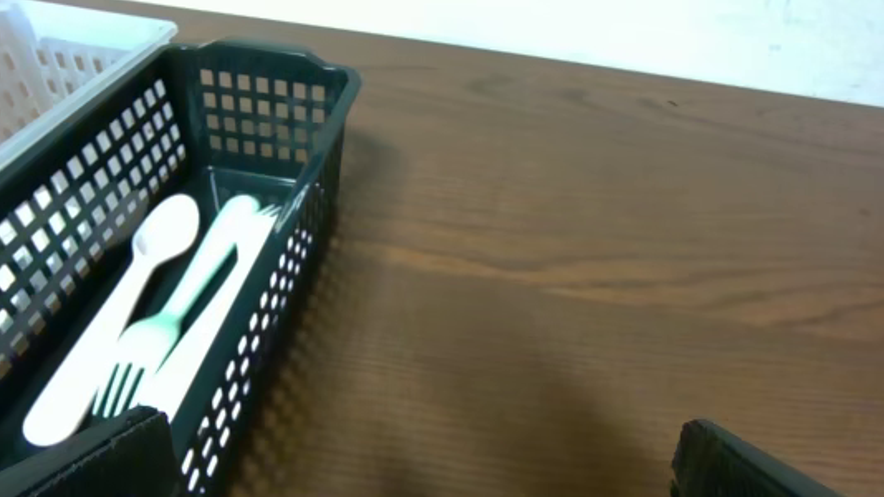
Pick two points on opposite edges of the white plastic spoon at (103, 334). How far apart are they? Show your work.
True size ≈ 15.8 cm
Endpoints: (35, 445), (188, 197)
Apparent size = √((188 − 35)² + (445 − 197)²) = 291 px
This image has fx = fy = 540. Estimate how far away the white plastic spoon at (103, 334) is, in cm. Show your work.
Depth = focal length × true size ÷ apparent size = 540 × 15.8 ÷ 291 = 29.3 cm
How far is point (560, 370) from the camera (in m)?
0.285
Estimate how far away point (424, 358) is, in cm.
28.3
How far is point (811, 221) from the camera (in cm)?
40.2
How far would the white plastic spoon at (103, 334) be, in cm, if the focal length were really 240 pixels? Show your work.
Depth = focal length × true size ÷ apparent size = 240 × 15.8 ÷ 291 = 13.0 cm
